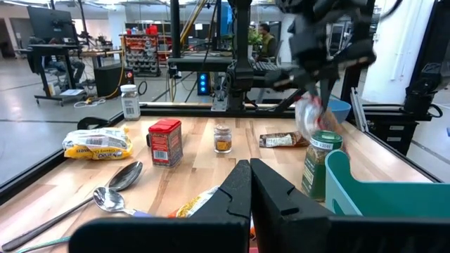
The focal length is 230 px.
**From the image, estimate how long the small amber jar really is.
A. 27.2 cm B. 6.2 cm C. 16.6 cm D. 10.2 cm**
B.

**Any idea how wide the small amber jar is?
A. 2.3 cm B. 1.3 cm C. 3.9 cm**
C.

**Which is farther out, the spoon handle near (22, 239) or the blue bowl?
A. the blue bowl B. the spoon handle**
A.

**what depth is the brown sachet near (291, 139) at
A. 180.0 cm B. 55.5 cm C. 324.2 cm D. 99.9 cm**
B.

